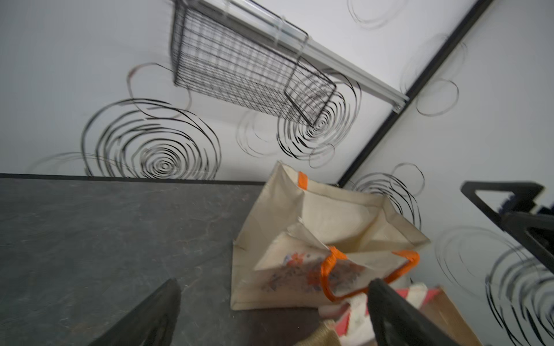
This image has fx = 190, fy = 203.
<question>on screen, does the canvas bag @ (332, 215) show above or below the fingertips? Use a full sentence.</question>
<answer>The canvas bag @ (332, 215) appears above the fingertips in the image.</answer>
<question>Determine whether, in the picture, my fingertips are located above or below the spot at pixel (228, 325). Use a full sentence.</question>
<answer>The fingertips appear above the spot at pixel (228, 325) in the picture.</answer>
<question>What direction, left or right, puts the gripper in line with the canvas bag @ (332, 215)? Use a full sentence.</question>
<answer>With the gripper as reference, the canvas bag @ (332, 215) sits to the right.</answer>
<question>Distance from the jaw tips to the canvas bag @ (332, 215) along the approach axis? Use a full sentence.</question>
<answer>Only counting the approach direction, the canvas bag @ (332, 215) is forward of the fingertip plane by 0.307 m.</answer>
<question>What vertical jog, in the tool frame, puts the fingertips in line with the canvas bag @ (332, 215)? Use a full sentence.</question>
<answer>The up/down offset of the canvas bag @ (332, 215) from the tool axis, in gripper coordinates, is 0.200 m down.</answer>
